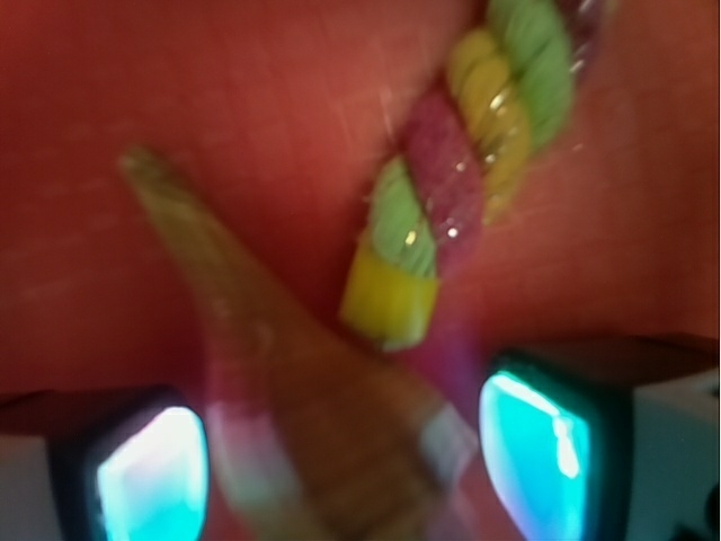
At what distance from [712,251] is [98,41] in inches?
4.98

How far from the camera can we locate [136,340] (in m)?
0.07

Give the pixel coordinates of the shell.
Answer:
(304,416)

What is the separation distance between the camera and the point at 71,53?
64 millimetres

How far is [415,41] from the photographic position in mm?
63

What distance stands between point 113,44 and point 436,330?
8.0 centimetres

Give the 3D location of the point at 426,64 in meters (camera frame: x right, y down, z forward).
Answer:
(0.015, -0.037, 0.063)

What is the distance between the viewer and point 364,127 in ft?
0.21

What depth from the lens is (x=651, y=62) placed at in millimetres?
63

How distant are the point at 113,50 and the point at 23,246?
4.2 centimetres

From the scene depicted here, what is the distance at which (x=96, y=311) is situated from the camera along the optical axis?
7.0cm

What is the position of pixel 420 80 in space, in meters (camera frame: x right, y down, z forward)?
(0.014, -0.034, 0.064)

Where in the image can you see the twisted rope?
[452, 214]

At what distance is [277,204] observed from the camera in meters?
0.07

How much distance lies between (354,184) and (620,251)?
2.06 inches

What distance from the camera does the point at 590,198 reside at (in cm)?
6.7
